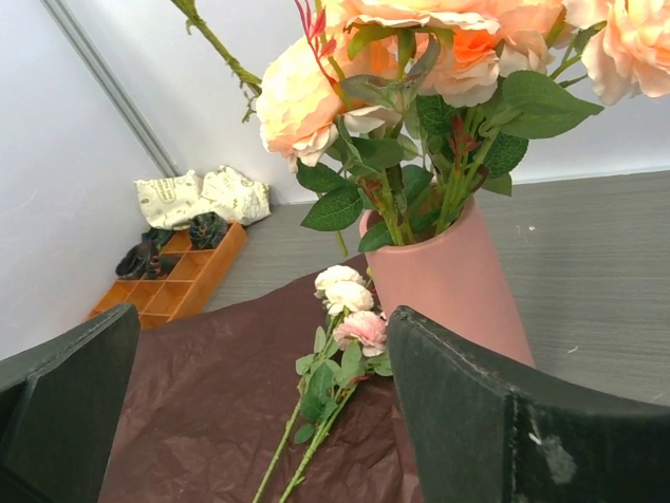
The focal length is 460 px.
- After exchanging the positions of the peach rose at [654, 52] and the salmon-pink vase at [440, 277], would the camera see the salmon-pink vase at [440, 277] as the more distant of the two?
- No
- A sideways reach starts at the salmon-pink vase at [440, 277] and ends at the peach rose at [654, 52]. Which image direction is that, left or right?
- Right
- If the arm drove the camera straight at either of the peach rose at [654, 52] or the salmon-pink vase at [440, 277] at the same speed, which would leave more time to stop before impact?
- The salmon-pink vase
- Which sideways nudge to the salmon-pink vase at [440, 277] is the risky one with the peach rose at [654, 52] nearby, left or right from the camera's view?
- Right
